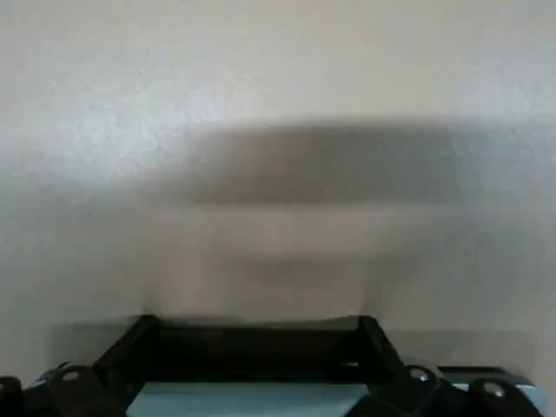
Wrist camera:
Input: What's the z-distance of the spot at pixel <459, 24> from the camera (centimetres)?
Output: The camera is 12.4 cm from the spot at pixel <459, 24>.
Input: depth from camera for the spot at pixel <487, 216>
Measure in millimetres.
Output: About 135 mm.
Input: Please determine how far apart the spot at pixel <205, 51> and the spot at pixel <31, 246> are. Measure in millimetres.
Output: Looks like 105 mm.
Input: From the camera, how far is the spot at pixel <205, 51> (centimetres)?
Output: 12.6 cm or so.
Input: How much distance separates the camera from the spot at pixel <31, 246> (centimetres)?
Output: Its depth is about 13.6 cm.
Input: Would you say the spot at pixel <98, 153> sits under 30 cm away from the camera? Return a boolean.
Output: True
